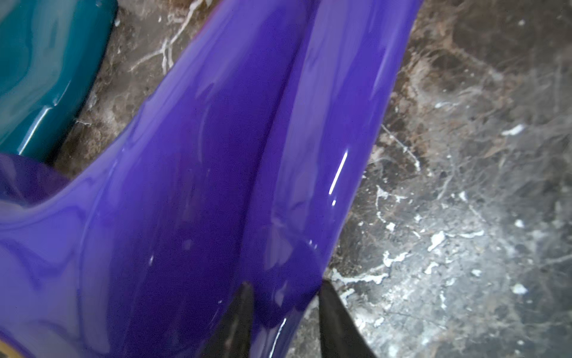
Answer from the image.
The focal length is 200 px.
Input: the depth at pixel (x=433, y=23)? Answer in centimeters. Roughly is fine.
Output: 13
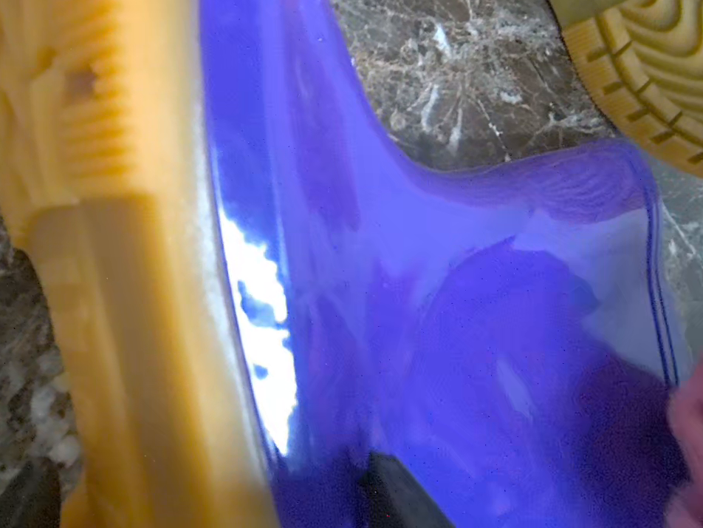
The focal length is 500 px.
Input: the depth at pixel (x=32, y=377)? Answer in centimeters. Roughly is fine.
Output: 10
